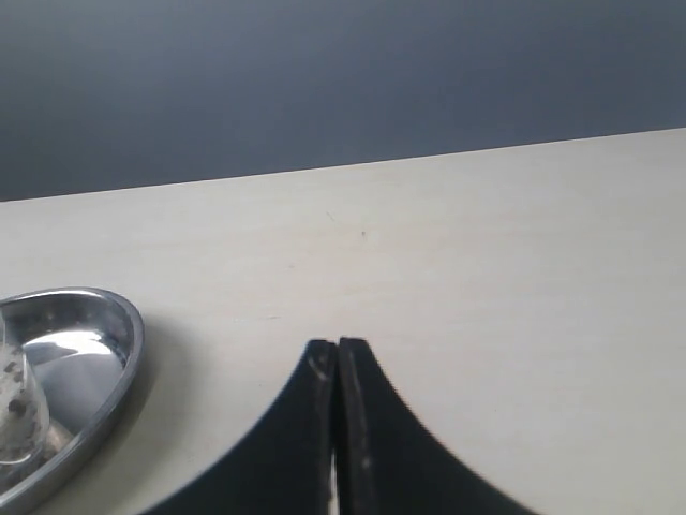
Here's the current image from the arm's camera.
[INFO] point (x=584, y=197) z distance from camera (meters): 0.483
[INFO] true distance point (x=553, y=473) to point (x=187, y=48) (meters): 0.718
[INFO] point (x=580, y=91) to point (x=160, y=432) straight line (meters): 0.707
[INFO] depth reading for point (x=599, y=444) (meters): 0.280
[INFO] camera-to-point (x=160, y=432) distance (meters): 0.328
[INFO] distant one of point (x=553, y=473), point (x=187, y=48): point (x=187, y=48)
